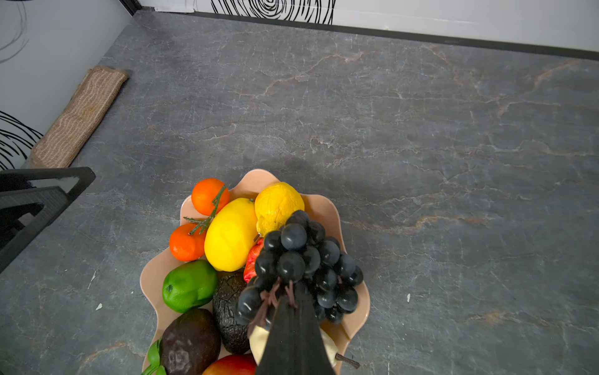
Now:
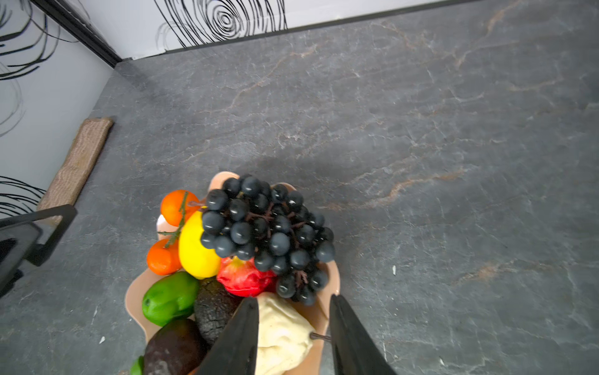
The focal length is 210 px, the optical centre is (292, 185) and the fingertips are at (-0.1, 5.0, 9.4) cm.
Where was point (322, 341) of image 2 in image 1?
[341, 362]
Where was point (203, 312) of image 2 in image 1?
[224, 306]
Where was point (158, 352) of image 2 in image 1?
[181, 341]
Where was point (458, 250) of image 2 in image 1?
[470, 292]
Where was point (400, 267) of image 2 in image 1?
[414, 297]
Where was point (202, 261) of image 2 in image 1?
[228, 256]
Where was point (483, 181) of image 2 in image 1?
[504, 232]
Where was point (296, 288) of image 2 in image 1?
[327, 307]
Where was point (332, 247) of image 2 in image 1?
[360, 271]
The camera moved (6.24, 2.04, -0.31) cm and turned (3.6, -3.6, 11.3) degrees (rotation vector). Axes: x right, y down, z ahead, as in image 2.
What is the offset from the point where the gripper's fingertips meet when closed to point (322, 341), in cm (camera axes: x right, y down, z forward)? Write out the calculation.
In image 1: (341, 362)
Lens distortion: small
Corrected for the turn = (341, 362) rotated by (-3.6, 3.6, -11.3) degrees = (396, 375)
Shift in x = 396 - 322 = 74 px
Pixels from centre = 396 - 292 = 104 px
Depth = (focal length · move right - pixels from centre · move ahead) / shift = (210 · 6.24 - 104 · (-0.31)) / 74 = (1310.4 - (-32.24)) / 74 = 1342.64 / 74 = 18.1 cm
Right of the camera ≈ 2.6 cm
Down from the camera ≈ 12.5 cm
From the fingertips = (right, down, depth) - fingertips = (2.6, 12.5, 18.1) - (-0.1, 5.0, 9.4) = (2.7, 7.5, 8.7) cm
Would the fingertips close on that exact spot? no
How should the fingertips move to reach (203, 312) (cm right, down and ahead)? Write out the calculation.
In image 1: (224, 306)
Lens distortion: small
Corrected for the turn = (224, 306) rotated by (-3.6, 3.6, -11.3) degrees = (263, 332)
Shift in x = 263 - 203 = 60 px
Pixels from centre = 263 - 292 = -29 px
Depth = (focal length · move right - pixels from centre · move ahead) / shift = (210 · 6.24 - (-29) · (-0.31)) / 60 = (1310.4 - 8.99) / 60 = 1301.41 / 60 = 21.7 cm
Right of the camera ≈ -9.2 cm
Down from the camera ≈ 12.2 cm
From the fingertips = (right, down, depth) - fingertips = (-9.2, 12.2, 21.7) - (-0.1, 5.0, 9.4) = (-9.1, 7.2, 12.3) cm
Would the fingertips close on that exact spot? no
